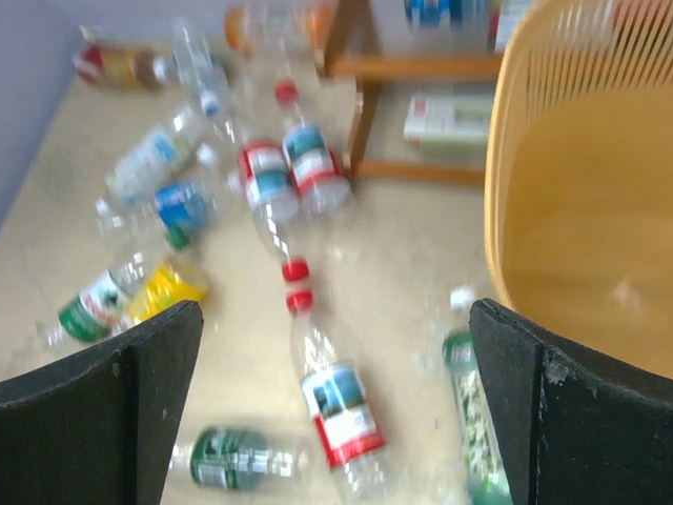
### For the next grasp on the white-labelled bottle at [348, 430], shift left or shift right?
right

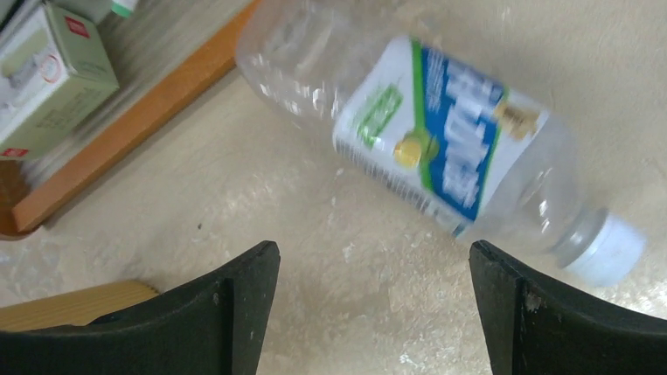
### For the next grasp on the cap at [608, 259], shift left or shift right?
right

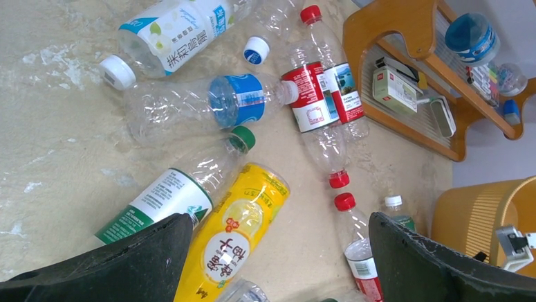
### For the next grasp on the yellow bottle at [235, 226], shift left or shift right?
left

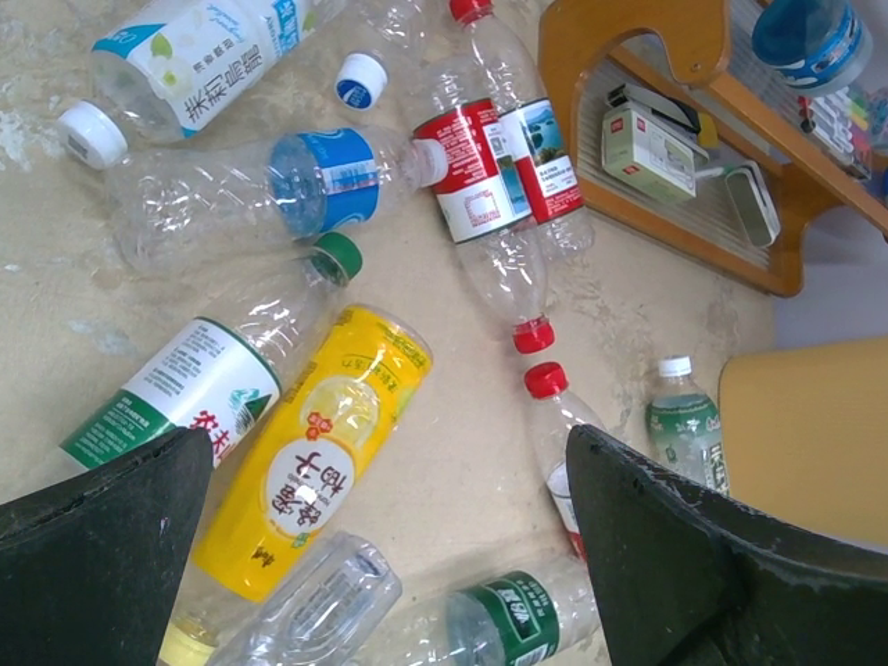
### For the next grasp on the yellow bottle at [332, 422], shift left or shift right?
left

